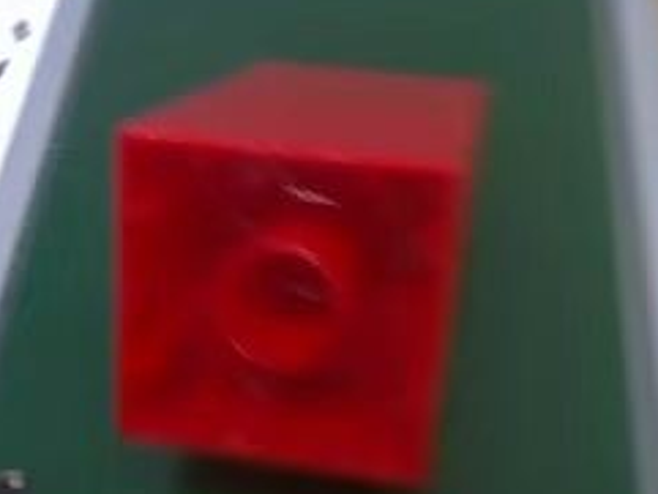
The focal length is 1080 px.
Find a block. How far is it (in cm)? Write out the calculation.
Position in the image: (293, 195)
Endpoints: (119, 237), (454, 287)
Span in pixels = sqrt((454 - 119)^2 + (287 - 237)^2) = 339 px
True span: about 3.4 cm
Distance = focal length * true span / span in pixels = 1080 * 3.4 / 339 = 10.8 cm
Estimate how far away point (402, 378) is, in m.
0.105
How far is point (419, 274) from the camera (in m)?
0.100
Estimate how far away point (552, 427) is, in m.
0.127
